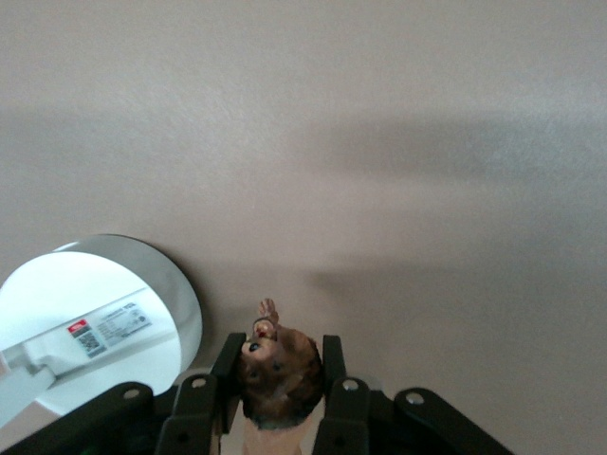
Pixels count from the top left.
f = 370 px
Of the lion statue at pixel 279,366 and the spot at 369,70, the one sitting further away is the spot at 369,70.
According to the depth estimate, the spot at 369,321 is 23.7 cm from the camera.
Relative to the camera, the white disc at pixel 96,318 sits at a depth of 22.4 cm.
